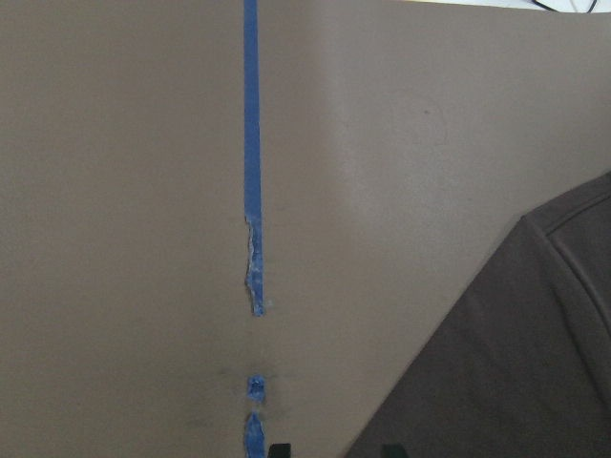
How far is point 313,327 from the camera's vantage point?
234mm

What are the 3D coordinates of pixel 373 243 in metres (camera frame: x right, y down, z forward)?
(0.040, 0.007, 0.260)

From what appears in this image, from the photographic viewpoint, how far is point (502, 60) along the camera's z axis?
342mm

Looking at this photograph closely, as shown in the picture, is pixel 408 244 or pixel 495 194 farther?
pixel 495 194

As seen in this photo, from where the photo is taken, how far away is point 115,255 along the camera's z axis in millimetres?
239

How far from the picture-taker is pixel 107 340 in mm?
219

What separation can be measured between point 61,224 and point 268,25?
0.20m

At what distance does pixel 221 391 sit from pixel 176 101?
0.601ft

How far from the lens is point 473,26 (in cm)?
35.6

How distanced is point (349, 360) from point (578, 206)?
0.607ft

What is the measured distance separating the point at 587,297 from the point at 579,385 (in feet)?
0.17

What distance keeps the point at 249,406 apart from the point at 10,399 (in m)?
0.11

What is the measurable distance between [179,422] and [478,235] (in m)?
0.20

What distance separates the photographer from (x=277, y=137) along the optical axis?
0.28 metres

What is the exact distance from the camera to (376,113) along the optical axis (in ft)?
1.00

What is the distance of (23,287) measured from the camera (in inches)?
8.88

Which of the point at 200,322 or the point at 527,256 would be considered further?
the point at 527,256

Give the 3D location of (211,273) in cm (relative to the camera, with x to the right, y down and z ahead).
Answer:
(-5.1, 2.3, 24.0)

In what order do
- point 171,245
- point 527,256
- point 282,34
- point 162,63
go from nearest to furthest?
point 171,245, point 527,256, point 162,63, point 282,34

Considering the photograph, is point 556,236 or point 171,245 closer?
point 171,245

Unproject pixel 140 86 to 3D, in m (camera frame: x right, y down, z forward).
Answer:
(-0.108, -0.095, 0.291)

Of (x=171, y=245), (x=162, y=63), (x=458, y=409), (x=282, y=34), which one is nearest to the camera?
(x=458, y=409)

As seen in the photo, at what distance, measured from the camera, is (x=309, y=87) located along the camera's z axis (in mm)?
307
